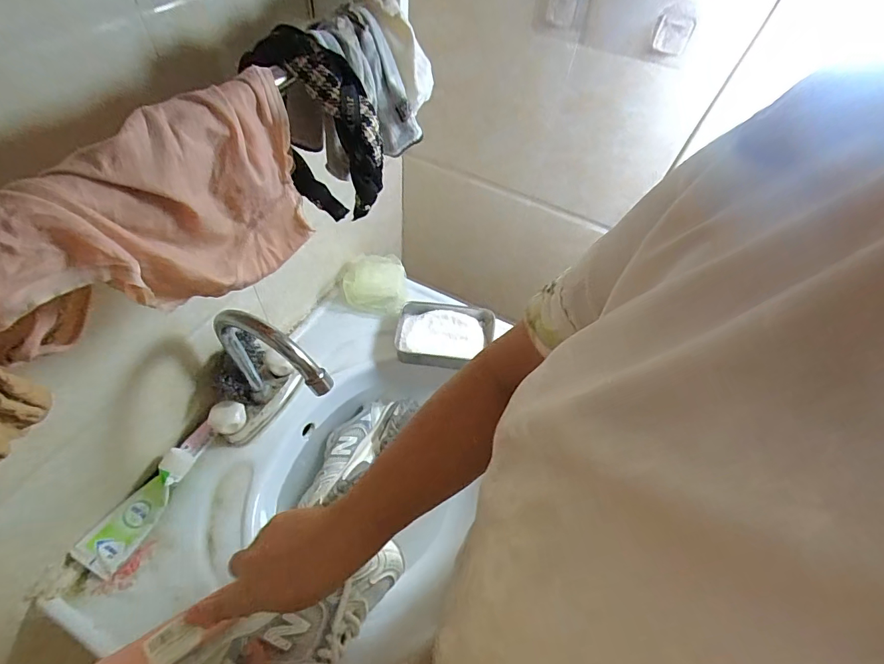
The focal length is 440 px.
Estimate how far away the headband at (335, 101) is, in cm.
38.8
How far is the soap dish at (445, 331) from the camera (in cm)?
69.2
